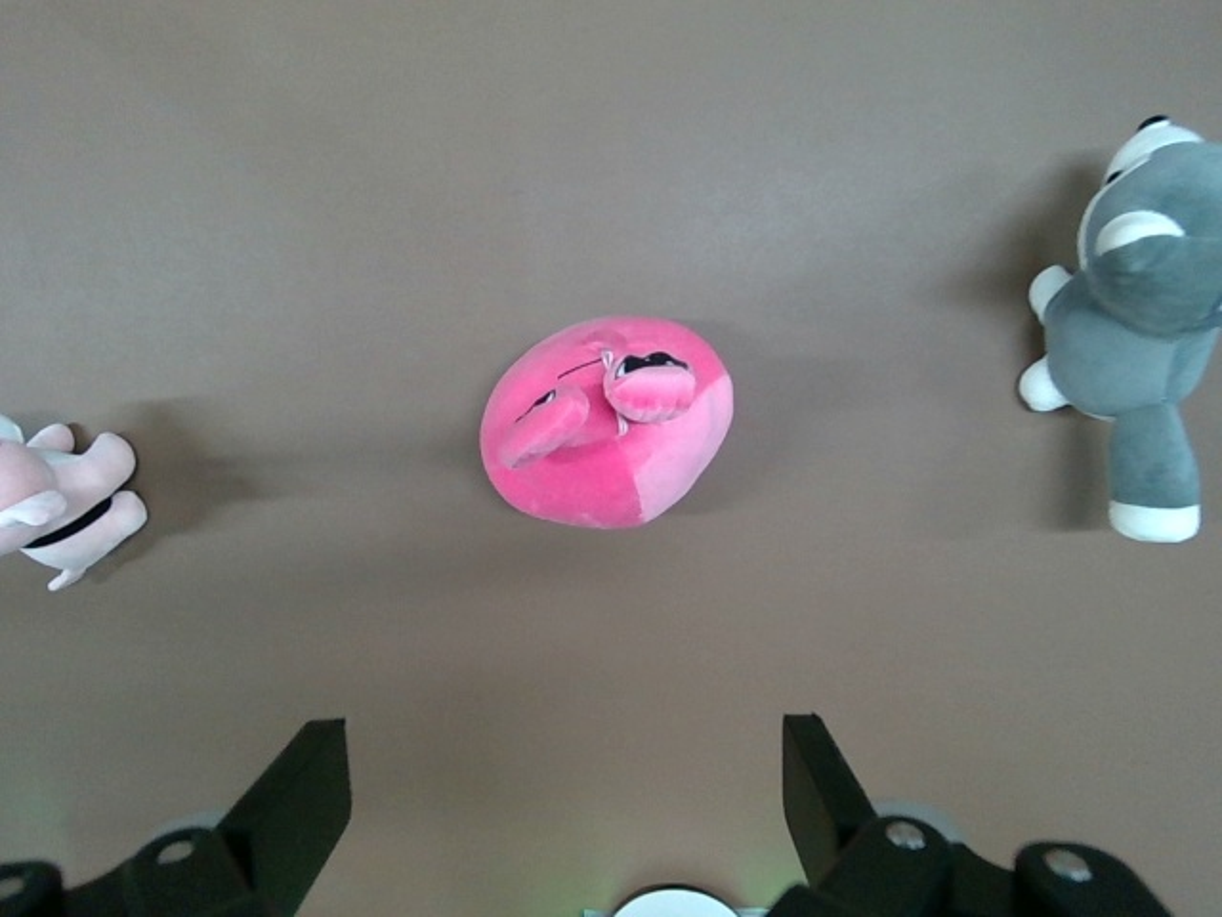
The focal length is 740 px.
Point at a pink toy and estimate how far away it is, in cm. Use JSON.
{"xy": [604, 425], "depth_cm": 46.2}
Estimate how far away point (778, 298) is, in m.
0.592
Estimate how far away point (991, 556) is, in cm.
61.9
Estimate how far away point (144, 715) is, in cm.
70.7
